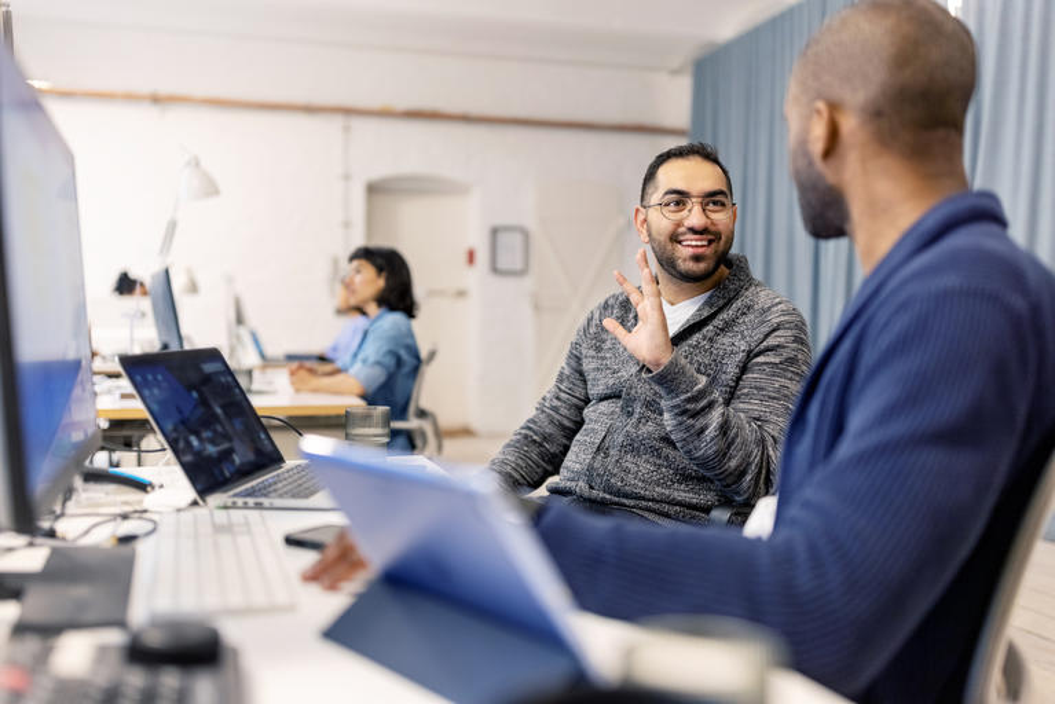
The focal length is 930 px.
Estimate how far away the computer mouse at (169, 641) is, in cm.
76.9
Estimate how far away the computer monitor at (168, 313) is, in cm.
362.1
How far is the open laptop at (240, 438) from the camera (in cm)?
157.2
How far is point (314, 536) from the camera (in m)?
1.294
